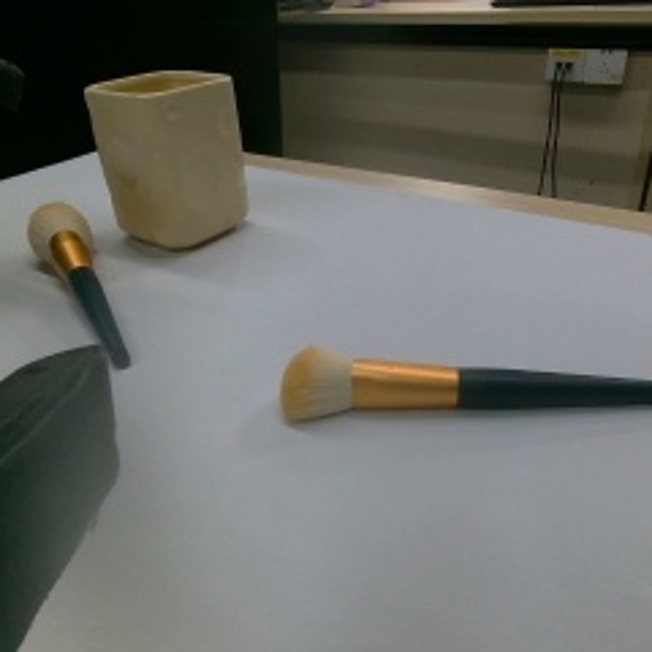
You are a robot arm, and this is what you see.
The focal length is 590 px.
* **the cup_width (meters):** 0.096
